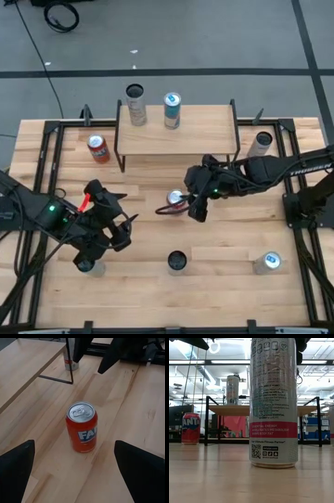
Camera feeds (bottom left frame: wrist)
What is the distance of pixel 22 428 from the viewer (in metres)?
0.425

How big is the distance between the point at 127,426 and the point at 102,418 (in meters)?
0.070

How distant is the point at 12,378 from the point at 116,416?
29.6cm

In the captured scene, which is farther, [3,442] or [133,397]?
[133,397]

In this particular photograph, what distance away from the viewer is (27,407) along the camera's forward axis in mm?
481

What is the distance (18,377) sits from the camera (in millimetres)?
339

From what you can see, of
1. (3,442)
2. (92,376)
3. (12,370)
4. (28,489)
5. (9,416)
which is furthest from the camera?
(92,376)

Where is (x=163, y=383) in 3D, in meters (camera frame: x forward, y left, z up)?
(0.513, -0.258, 0.118)

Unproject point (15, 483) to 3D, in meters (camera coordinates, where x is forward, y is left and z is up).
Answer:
(0.070, 0.034, -0.032)

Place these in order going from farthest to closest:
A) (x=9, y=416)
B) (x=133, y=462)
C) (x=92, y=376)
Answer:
(x=92, y=376) > (x=9, y=416) > (x=133, y=462)

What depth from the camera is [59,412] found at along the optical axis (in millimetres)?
457

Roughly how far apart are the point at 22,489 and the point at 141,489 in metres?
0.065

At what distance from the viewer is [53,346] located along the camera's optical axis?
0.422m

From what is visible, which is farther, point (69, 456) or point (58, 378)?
point (58, 378)

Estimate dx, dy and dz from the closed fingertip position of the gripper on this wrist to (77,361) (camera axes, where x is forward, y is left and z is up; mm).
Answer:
(129, 3, 114)

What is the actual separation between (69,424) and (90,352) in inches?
18.75

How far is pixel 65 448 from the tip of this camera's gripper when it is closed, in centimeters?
27.7

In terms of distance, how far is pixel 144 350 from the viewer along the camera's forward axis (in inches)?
23.02

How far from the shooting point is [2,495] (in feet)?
0.188

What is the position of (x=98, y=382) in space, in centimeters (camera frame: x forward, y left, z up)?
(53.9, -5.4, 13.6)

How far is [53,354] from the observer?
391mm

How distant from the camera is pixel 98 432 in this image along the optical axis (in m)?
0.406

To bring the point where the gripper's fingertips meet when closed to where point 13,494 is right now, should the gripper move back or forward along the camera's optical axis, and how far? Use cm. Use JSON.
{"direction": "back", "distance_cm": 4.1}

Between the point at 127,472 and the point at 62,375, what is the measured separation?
54.5 cm

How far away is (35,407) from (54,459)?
0.208 m

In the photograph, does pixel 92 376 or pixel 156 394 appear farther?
pixel 92 376

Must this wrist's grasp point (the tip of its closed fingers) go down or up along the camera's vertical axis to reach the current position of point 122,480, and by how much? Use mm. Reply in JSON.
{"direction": "down", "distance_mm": 108}
